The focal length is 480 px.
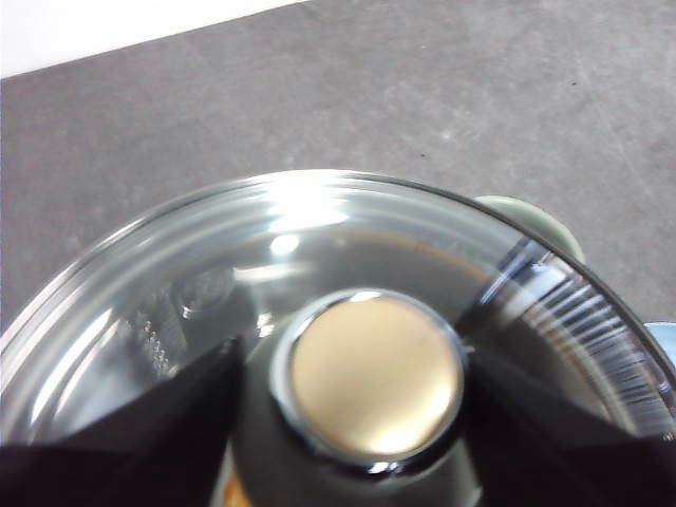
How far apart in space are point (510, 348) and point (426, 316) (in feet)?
0.369

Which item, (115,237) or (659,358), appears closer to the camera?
(659,358)

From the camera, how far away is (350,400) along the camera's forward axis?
0.359 ft

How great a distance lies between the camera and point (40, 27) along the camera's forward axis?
1.554 feet

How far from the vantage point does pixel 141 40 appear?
1.769ft

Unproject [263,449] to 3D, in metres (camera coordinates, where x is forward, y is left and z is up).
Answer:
(0.113, 0.019, -0.046)

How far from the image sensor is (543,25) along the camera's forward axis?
611mm

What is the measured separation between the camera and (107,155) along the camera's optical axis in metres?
0.427

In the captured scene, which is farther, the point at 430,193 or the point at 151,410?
the point at 430,193

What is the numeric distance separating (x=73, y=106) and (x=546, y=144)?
461 millimetres

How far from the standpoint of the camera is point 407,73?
531 mm

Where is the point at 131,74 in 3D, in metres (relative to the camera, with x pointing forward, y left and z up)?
(0.503, 0.223, 0.188)

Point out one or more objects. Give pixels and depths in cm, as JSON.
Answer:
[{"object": "lid", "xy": [317, 255], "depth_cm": 22.5}]

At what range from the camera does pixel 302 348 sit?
117 millimetres

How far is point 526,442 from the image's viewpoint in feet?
0.291

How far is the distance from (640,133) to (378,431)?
0.507m

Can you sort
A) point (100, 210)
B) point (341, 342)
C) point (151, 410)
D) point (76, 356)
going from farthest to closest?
point (100, 210), point (76, 356), point (341, 342), point (151, 410)
